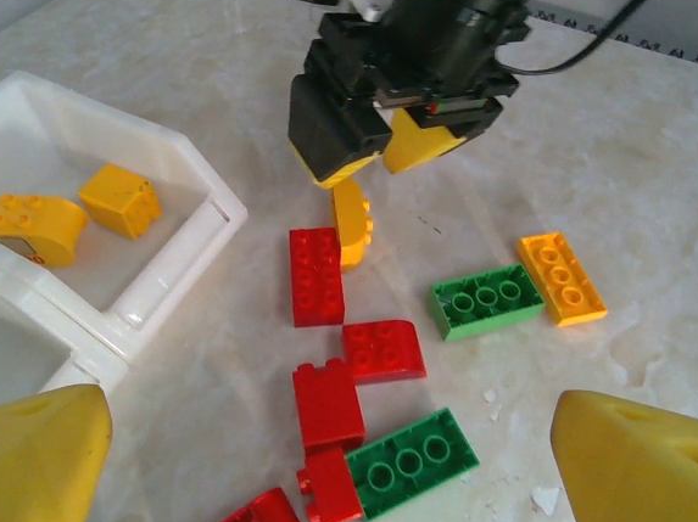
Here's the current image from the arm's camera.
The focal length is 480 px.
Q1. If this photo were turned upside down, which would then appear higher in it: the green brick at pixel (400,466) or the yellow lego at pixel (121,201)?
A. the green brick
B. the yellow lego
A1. A

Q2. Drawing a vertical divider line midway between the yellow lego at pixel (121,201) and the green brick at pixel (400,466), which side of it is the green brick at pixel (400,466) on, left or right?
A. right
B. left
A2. A

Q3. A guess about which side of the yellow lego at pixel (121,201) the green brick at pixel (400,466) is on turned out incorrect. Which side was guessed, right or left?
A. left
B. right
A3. A

